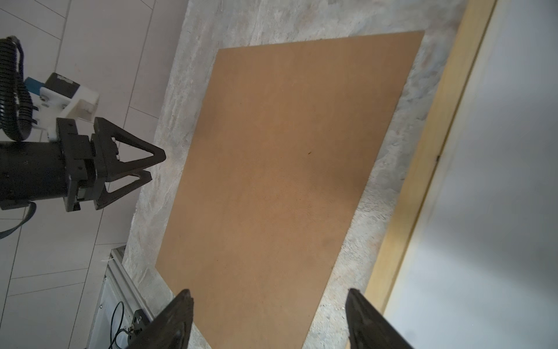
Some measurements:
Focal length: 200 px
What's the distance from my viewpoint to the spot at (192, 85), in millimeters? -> 393
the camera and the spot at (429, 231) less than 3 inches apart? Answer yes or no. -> No
